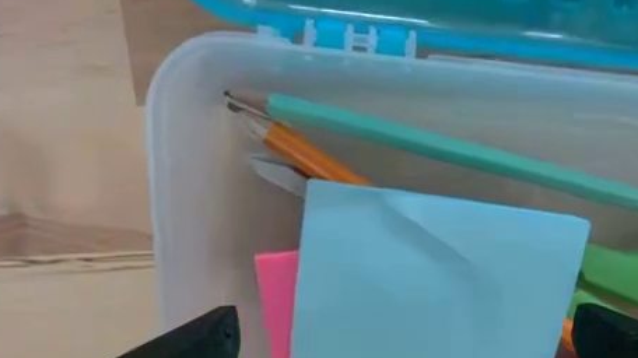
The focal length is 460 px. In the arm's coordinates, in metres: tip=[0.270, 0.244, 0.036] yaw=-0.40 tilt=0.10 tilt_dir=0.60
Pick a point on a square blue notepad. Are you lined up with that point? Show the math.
Square blue notepad: pixel (431, 315)
Where the gripper would land: (404, 296)
Error right in the picture ≈ 0.008 m
Error up in the picture ≈ -0.006 m
Picture right, in the arm's axes = (cos(yaw), sin(yaw)) = (cos(-0.40), sin(-0.40)) = (0.921, -0.389)
Picture up, in the arm's axes = (-sin(yaw), cos(yaw)) = (0.389, 0.921)
Move = error right · picture right + error up · picture up = 0.008 · (0.921, -0.389) + (-0.006) · (0.389, 0.921) = (0.005, -0.009) m
New position = tip + move = (0.270, 0.244) + (0.005, -0.009) = (0.275, 0.235) m
Length of the move = √(0.005² + (-0.009)²) = 0.010 m
Lined up (within 0.02 m)? 0.010 < 0.02, so yes
